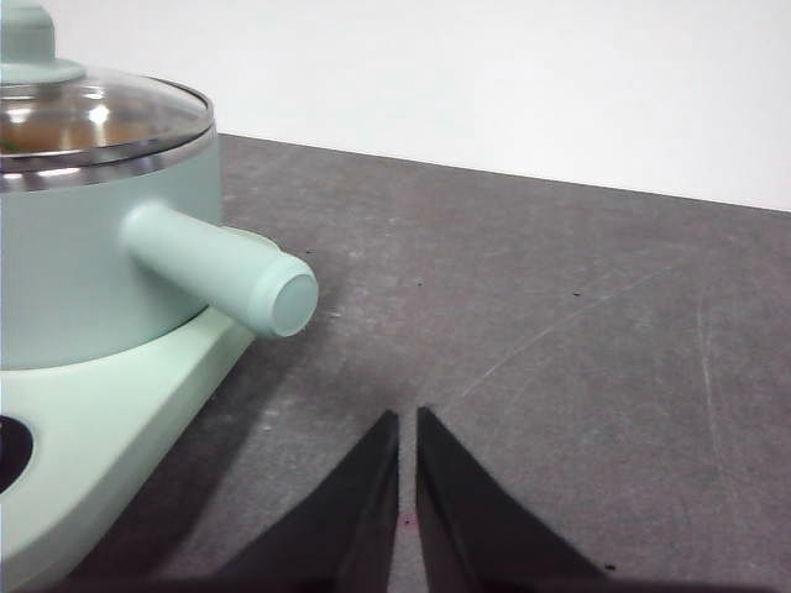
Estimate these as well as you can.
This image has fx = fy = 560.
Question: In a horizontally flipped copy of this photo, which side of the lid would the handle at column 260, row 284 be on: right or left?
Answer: left

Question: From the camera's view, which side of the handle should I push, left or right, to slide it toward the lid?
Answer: right

